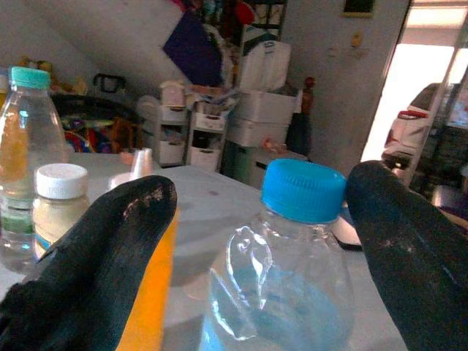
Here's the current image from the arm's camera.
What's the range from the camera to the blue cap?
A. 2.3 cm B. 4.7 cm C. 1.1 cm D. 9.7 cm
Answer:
D
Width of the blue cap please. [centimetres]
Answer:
2.8 cm
